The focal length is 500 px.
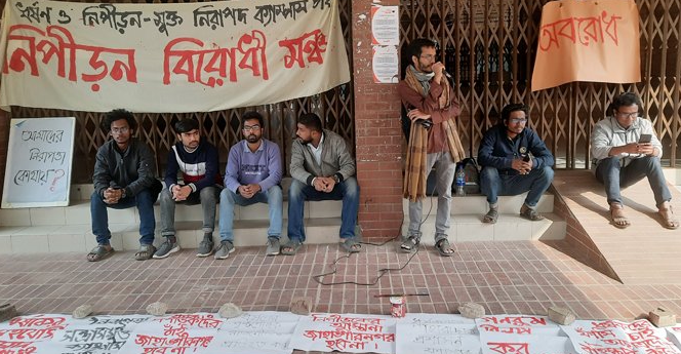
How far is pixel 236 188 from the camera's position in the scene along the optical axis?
17.4ft

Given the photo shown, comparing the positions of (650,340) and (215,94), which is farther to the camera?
(215,94)

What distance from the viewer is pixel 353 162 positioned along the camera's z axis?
5.55m

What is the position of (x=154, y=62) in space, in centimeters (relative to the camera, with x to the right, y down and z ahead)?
(-218, -134, 592)

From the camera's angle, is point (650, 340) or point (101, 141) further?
point (101, 141)

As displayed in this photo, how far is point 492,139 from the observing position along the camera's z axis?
562 cm

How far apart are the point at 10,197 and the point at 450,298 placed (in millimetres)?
5181

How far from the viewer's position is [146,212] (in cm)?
541

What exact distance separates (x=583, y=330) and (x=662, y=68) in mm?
4224

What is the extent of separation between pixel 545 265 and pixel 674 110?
3055 millimetres

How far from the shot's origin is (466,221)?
18.2 ft

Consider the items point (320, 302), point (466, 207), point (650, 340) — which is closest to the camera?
point (650, 340)

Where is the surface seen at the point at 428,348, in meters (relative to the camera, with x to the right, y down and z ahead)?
(0.57, 1.11, 3.29)

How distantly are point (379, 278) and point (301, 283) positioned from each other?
706 millimetres

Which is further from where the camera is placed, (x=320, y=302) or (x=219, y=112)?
(x=219, y=112)

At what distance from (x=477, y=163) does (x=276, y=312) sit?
3.17 meters

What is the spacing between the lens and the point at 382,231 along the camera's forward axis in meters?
5.55

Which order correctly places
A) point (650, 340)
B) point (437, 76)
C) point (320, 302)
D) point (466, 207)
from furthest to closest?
point (466, 207)
point (437, 76)
point (320, 302)
point (650, 340)

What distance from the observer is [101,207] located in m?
5.34

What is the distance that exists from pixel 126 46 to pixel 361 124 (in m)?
2.93

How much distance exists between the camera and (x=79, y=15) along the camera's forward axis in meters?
5.91

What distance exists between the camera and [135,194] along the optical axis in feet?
17.8

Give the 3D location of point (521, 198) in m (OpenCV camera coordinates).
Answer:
(2.06, 0.25, 5.73)
